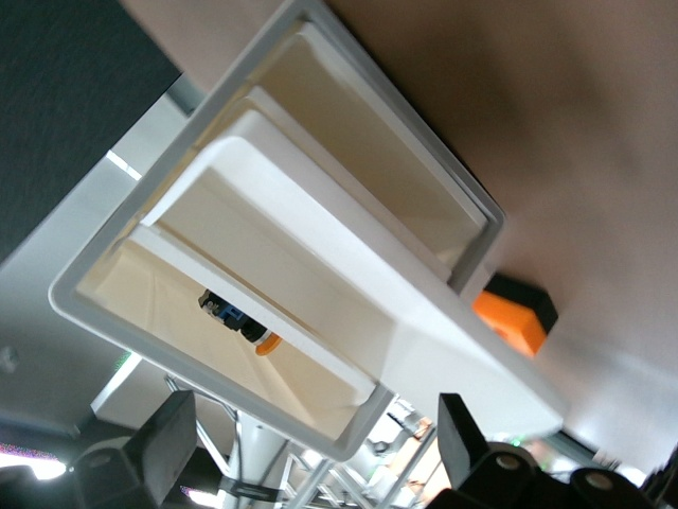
Identify the one closer to the camera: pixel 228,378 or the small orange box at 516,313. pixel 228,378
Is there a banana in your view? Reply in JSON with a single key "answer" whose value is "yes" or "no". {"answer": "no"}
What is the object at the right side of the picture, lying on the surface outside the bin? An orange and black block
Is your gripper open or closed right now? My gripper is open.
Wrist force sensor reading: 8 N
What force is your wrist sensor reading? My wrist force sensor reads 8 N.
Compute the norm of the vector from the small orange box at 516,313 to pixel 497,182. Use centimetres. Spell it out. twenty centimetres
